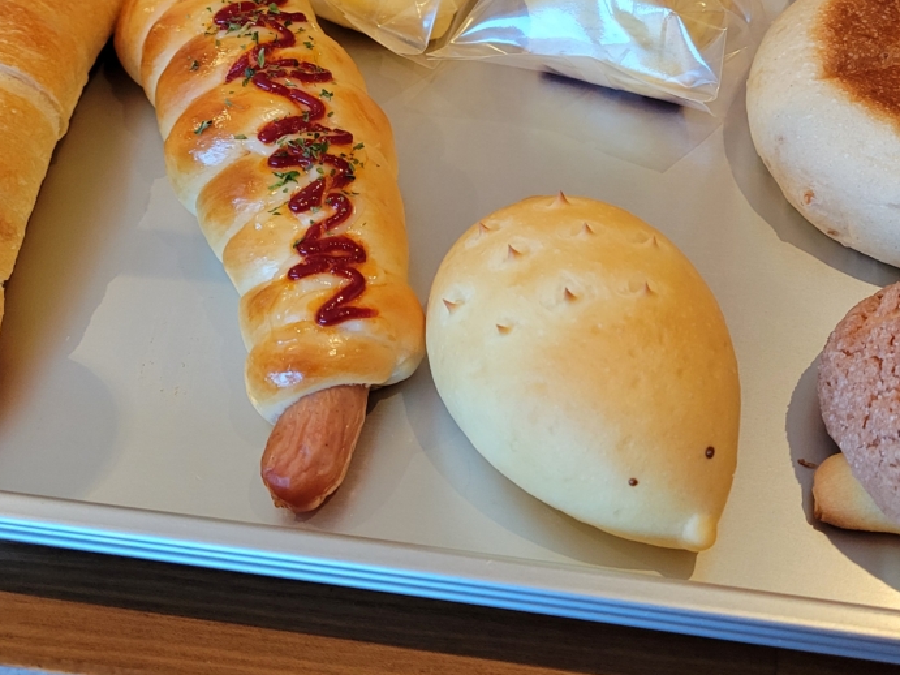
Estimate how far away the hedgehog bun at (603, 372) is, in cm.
24.2
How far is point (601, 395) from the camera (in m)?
0.224
